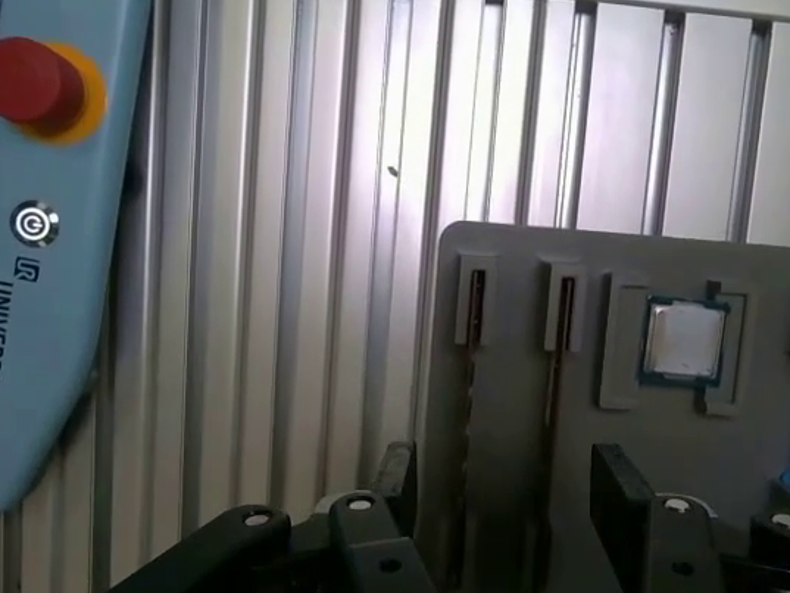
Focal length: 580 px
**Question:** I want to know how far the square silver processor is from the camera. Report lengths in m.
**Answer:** About 0.245 m

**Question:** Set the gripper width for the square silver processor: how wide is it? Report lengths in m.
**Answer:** About 0.032 m

